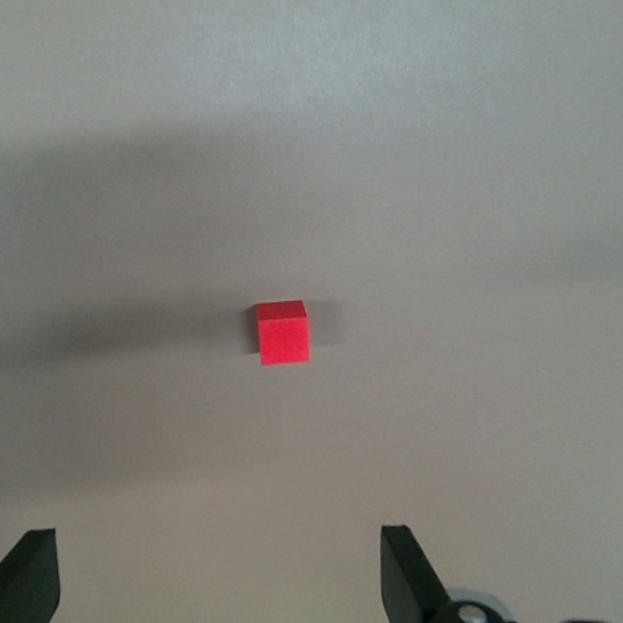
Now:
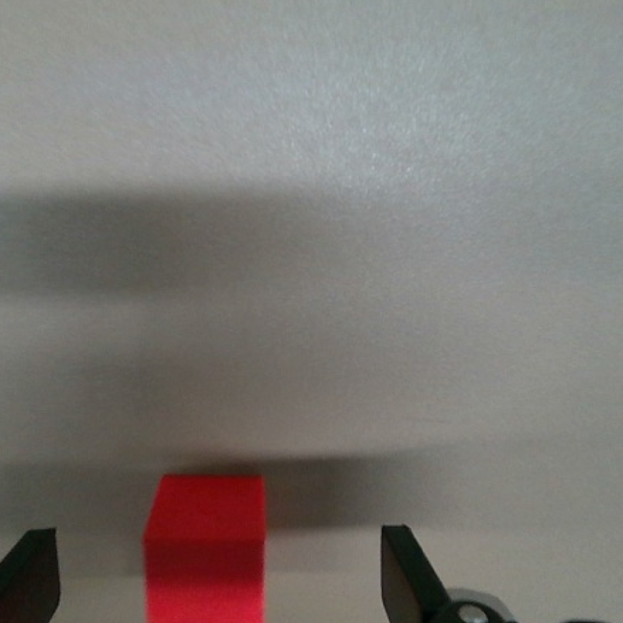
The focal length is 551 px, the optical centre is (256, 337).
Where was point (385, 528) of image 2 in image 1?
on the gripper
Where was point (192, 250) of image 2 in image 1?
[270, 200]
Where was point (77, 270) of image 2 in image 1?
[221, 213]
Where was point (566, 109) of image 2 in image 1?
[424, 126]
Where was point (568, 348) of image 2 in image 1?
[437, 228]
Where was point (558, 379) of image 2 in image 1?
[434, 243]
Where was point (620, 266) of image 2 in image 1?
[456, 190]
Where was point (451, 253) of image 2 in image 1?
[381, 191]
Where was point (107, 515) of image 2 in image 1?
[236, 325]
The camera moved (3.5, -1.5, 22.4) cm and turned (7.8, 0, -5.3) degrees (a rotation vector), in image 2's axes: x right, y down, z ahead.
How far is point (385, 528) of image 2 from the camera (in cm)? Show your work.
Same point in image 1: it moves with the camera, so can't triangulate
Estimated depth ≈ 14.4 cm
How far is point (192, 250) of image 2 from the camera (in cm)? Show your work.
Same point in image 1: (270, 200)
Lens distortion: small
With the camera's turn undone = (270, 200) rotated by (-7.8, 0, 5.3) degrees = (279, 279)
Disparity in x = 279 - 192 = 87 px
Pixels from centre = 279 - 256 = 23 px
Depth = (focal length · move right - pixels from centre · move ahead) / disparity = (551 · 3.5 - 23 · 22.4) / 87 = (1928.5 - 515.2) / 87 = 1413.3 / 87 = 16.2 cm
